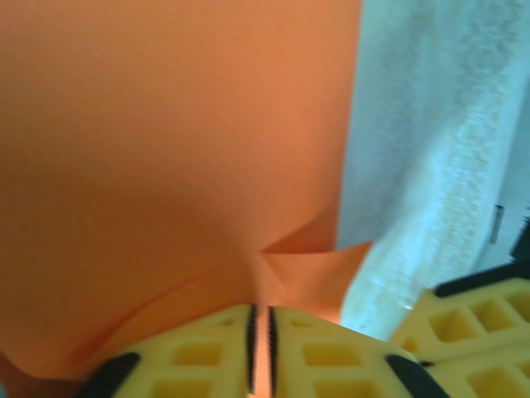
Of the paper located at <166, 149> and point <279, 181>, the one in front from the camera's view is the paper located at <166, 149>.
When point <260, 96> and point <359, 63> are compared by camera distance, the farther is point <359, 63>.
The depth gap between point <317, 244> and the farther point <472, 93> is 11.4cm.
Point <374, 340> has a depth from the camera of 7.0cm.
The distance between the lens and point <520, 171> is 53.9cm.
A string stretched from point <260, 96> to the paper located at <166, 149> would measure 2.7cm.
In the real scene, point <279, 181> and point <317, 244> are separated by 3.4cm, point to point.
